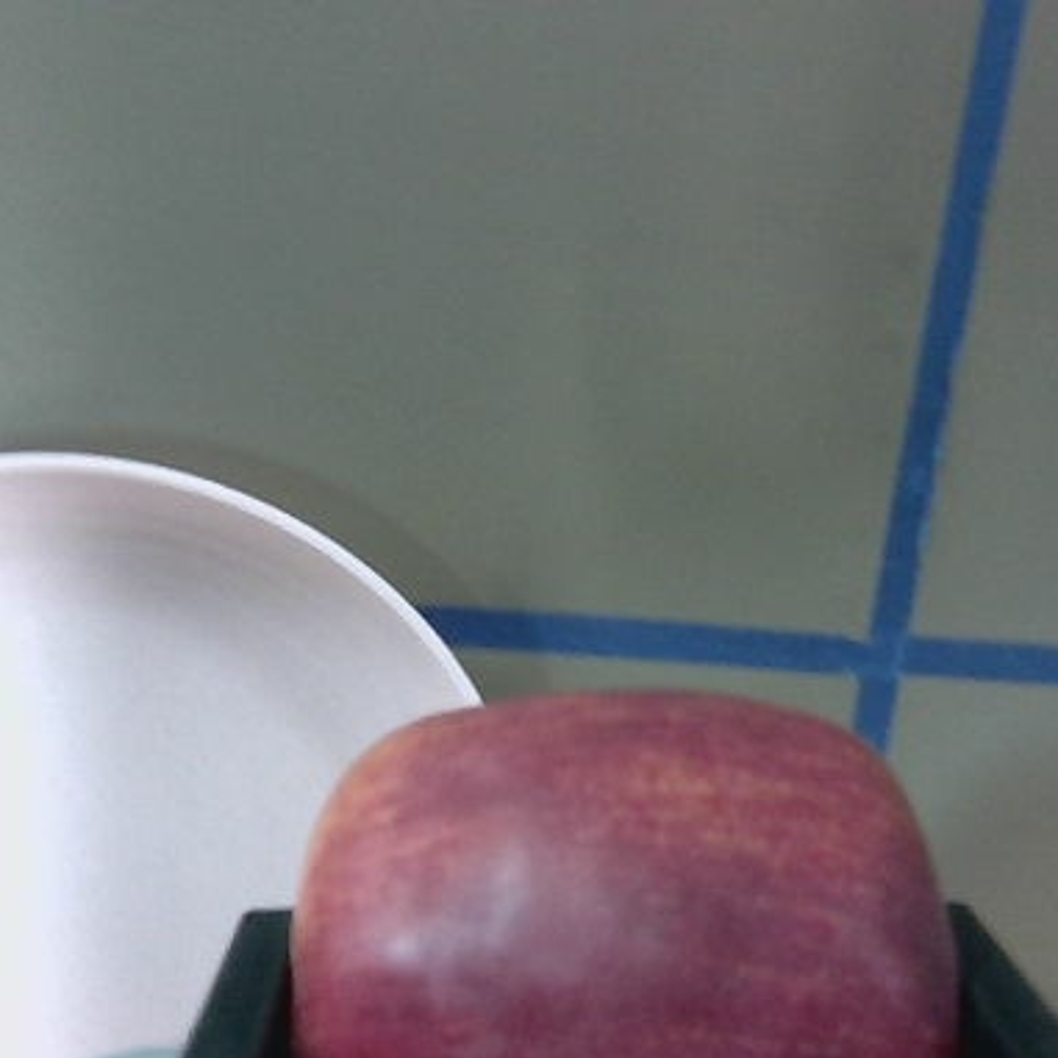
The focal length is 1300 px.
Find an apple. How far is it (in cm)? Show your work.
Position in the image: (626, 951)
Endpoints: (295, 1012), (956, 1012)
Span in pixels = 956 - 295 = 661 px
Actual span ≈ 6.8 cm
Depth = focal length * actual span / span in pixels = 1300 * 6.8 / 661 = 13.4 cm
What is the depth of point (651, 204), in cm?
28.4
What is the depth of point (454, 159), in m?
0.28
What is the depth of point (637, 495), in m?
0.30
